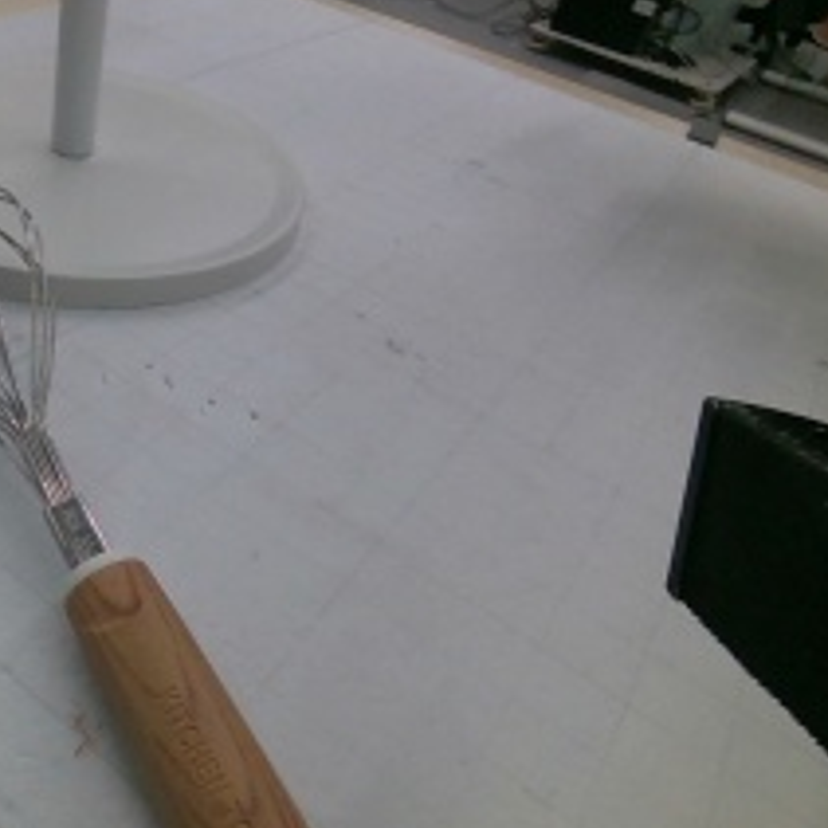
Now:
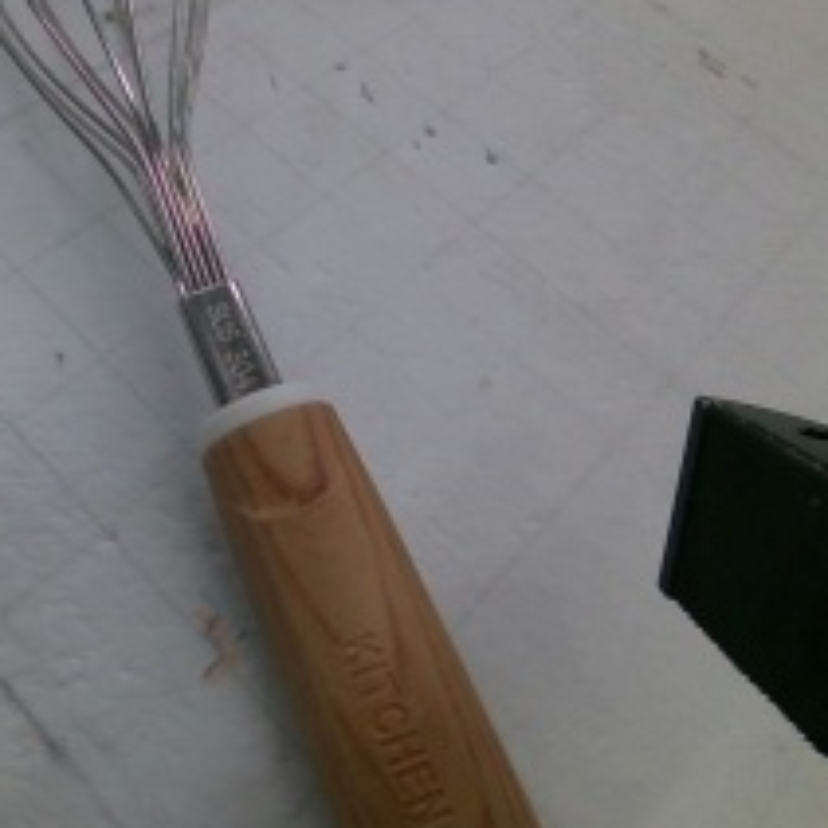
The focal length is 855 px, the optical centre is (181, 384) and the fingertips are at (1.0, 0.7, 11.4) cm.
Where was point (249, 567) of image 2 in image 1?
[97, 665]
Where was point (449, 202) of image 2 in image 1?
[226, 444]
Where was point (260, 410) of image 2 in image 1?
[97, 566]
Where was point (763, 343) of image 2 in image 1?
[438, 514]
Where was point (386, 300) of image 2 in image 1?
[186, 507]
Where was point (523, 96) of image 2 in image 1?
[273, 376]
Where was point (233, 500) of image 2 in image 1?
[84, 624]
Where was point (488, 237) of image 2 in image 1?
[254, 464]
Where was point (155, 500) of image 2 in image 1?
[36, 646]
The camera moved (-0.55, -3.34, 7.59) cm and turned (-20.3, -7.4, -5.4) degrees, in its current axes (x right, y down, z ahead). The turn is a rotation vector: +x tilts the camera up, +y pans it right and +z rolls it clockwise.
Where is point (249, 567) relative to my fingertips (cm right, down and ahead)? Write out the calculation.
In image 1: (97, 665)
Lens distortion: small
Corrected for the turn = (97, 665) rotated by (20.3, 7.4, 5.4) degrees = (199, 349)
Disparity in y = 349 - 567 = -218 px
Pixels from centre = 349 - 384 = -35 px
Depth = (focal length · move down - pixels from centre · move ahead) / disparity = (855 · (-3.34) - (-35) · 7.59) / (-218) = (-2855.7 - (-265.65)) / (-218) = -2590.05 / (-218) = 11.9 cm
Right of the camera = (x - centre x) · depth / focal length = (249 - 181) · 11.9 / 855 = 0.9 cm
Down from the camera = (y - centre y) · depth / focal length = (567 - 384) · 11.9 / 855 = 2.5 cm
From the fingertips = (right, down, depth) - fingertips = (0.9, 2.5, 11.9) - (1.0, 0.7, 11.4) = (-0.1, 1.8, 0.5) cm
If I closed now, would that point be between the fingertips? no
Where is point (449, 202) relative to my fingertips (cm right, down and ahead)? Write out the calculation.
In image 1: (226, 444)
Lens distortion: small
Corrected for the turn = (226, 444) rotated by (20.3, 7.4, 5.4) degrees = (352, 143)
Disparity in x = 352 - 449 = -97 px
Pixels from centre = 352 - 181 = 171 px
Depth = (focal length · move right - pixels from centre · move ahead) / disparity = (855 · (-0.55) - 171 · 7.59) / (-97) = (-470.25 - 1297.89) / (-97) = -1768.14 / (-97) = 18.2 cm
Right of the camera = (x - centre x) · depth / focal length = (449 - 181) · 18.2 / 855 = 5.7 cm
Down from the camera = (y - centre y) · depth / focal length = (202 - 384) · 18.2 / 855 = -3.9 cm
From the fingertips = (right, down, depth) - fingertips = (5.7, -3.9, 18.2) - (1.0, 0.7, 11.4) = (4.7, -4.6, 6.8) cm
If I closed now, would that point be between the fingertips? no
